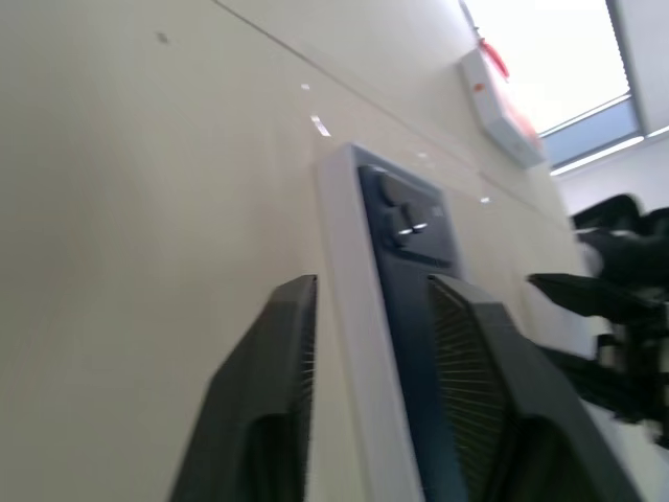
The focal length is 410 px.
(1) How far away from the viewer does point (x=236, y=134) sit?
[A] 15.5 centimeters
[B] 26.4 centimeters
Solution: A
(2) How far away from the viewer does point (x=400, y=450) sit?
[A] 49.1 centimeters
[B] 26.2 centimeters
[C] 14.0 centimeters
[D] 91.9 centimeters
Solution: C
(3) How far away from the viewer does point (x=347, y=150) sit?
[A] 33.7 centimeters
[B] 18.0 centimeters
Solution: B
(4) How far away from the viewer does point (x=210, y=137) sit?
[A] 32.6 centimeters
[B] 21.7 centimeters
[C] 9.6 centimeters
[D] 14.4 centimeters
Solution: D
(5) How far away from the viewer does point (x=249, y=120) sit?
[A] 25.6 centimeters
[B] 16.3 centimeters
Solution: B
(6) How far away from the viewer does point (x=310, y=152) sit?
[A] 18.7 centimeters
[B] 11.1 centimeters
Solution: A
